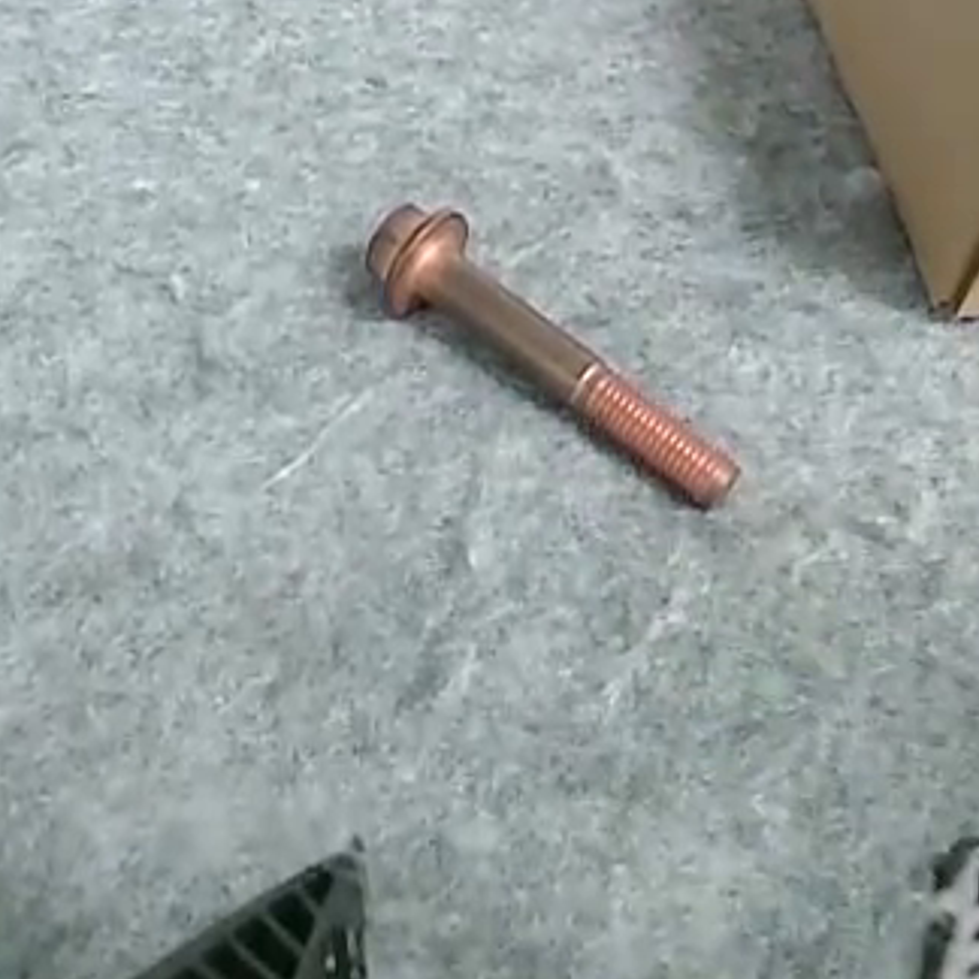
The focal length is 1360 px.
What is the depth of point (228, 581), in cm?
21.7
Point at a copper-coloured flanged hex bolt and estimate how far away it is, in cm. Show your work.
Position in the image: (421, 264)
Edge pixels: (380, 223), (693, 504)
Span in the image = sqrt((693 - 380)**2 + (504 - 223)**2) = 421 px
Actual span ~ 7.4 cm
Depth = focal length * actual span / span in the image = 1360 * 7.4 / 421 = 23.9 cm
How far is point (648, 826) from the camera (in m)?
0.197
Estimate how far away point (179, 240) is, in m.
0.256
